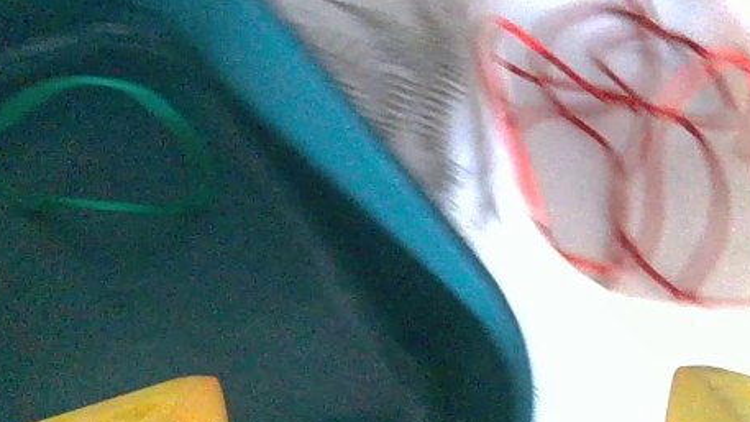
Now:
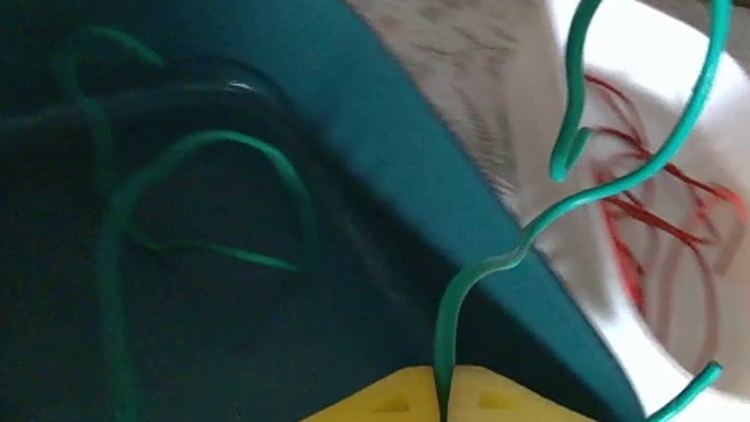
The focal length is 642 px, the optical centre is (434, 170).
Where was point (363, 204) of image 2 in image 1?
[259, 132]
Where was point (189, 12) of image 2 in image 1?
out of view
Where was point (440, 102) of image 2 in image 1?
[379, 6]
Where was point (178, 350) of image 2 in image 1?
[46, 305]
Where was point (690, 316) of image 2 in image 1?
[692, 211]
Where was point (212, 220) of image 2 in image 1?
[93, 170]
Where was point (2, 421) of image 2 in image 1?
out of view
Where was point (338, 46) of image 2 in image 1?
out of view
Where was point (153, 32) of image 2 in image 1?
out of view
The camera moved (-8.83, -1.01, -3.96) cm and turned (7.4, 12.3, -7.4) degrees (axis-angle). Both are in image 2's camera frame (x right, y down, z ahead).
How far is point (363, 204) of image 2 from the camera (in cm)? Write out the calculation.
In image 1: (259, 132)
Lens distortion: small
With the camera's turn undone = (259, 132) rotated by (-7.4, -12.3, 7.4) degrees = (101, 182)
Shift in x = 101 - 363 = -262 px
Pixels from centre = 101 - 434 = -333 px
Depth = (focal length · move right - pixels from centre · move ahead) / shift = (642 · (-8.83) - (-333) · (-3.96)) / (-262) = (-5668.86 - 1318.68) / (-262) = -6987.54 / (-262) = 26.7 cm
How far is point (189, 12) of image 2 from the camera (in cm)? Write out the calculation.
In image 1: out of view, so can't triangulate
Depth ≈ 23.5 cm
